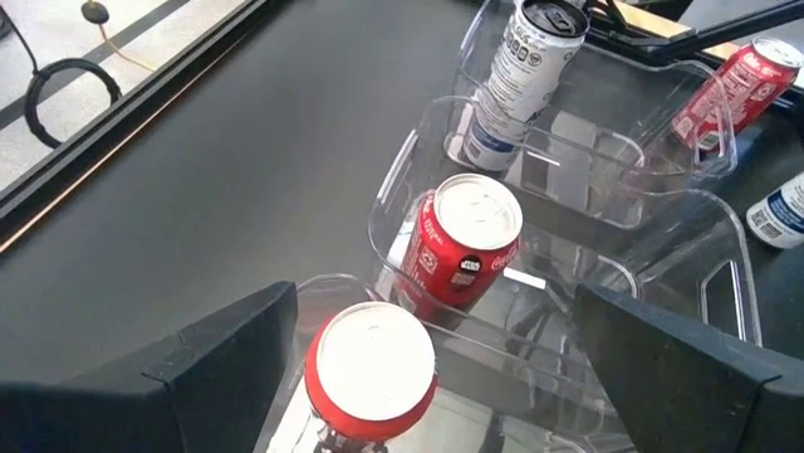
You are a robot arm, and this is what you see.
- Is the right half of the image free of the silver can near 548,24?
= no
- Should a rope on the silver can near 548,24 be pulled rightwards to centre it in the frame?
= no
